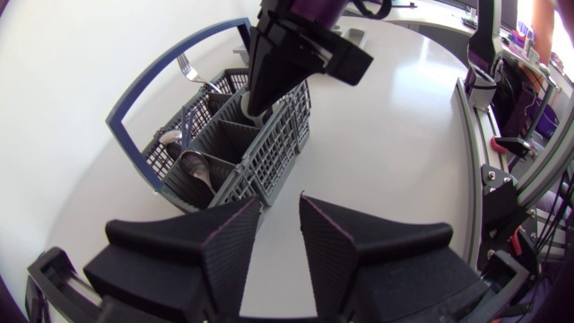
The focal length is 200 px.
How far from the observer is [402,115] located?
1.099ft

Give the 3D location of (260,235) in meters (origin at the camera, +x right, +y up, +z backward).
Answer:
(-0.024, -0.117, -0.249)

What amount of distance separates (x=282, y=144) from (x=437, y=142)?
0.28 metres

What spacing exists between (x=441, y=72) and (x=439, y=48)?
0.690 feet

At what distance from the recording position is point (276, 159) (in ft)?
0.81

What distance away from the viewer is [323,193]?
0.27 metres

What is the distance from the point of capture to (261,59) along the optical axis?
140mm

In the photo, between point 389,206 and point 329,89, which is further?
point 329,89

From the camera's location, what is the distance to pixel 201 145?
0.23 meters

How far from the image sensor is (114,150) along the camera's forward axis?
463mm

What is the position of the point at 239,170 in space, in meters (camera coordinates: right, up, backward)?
(-0.035, -0.021, -0.177)

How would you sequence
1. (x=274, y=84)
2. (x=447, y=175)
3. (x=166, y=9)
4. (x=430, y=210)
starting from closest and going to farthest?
(x=274, y=84)
(x=430, y=210)
(x=447, y=175)
(x=166, y=9)

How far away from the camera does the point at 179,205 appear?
0.555 ft

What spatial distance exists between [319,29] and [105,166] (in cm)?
62.6

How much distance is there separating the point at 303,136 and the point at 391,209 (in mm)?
174

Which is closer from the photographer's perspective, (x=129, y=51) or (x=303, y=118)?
(x=303, y=118)

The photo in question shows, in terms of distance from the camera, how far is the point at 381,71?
441 mm

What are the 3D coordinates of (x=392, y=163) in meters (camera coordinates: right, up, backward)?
(0.174, -0.026, -0.277)

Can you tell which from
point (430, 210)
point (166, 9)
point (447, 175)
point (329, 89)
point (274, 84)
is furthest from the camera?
point (166, 9)

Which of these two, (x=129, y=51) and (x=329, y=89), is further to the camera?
(x=129, y=51)

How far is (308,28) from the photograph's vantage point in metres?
0.11

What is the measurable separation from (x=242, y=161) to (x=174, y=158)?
11.7 cm

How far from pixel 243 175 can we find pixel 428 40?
839 mm
